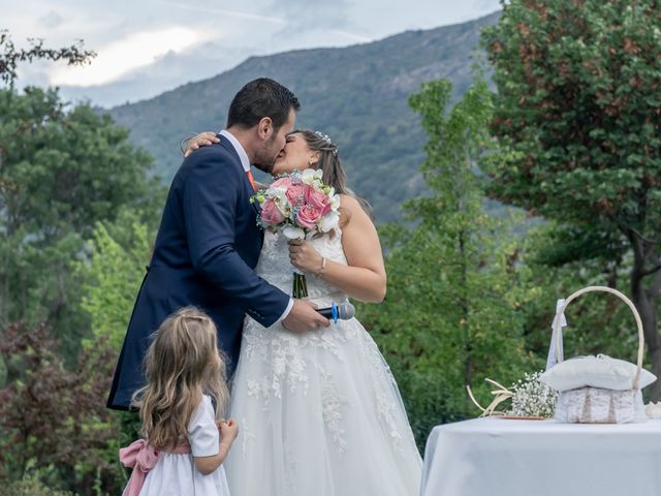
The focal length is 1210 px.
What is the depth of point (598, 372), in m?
3.818
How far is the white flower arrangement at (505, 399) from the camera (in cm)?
428.5
